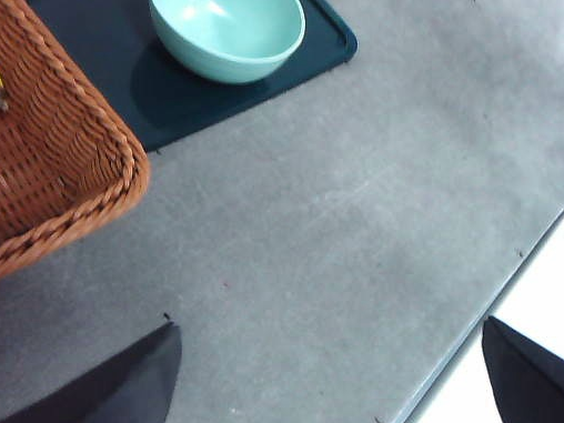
Operator: Measuring x from the photo's centre, increasing to the right, is the basket at (57, 164)'s horizontal error negative or positive?
(a) negative
(b) positive
Robot: (a) negative
Operator: Where would you grab the basket at (57, 164), its left or right side, to pull it in toward the middle of the image?
(a) left
(b) right
Robot: (b) right
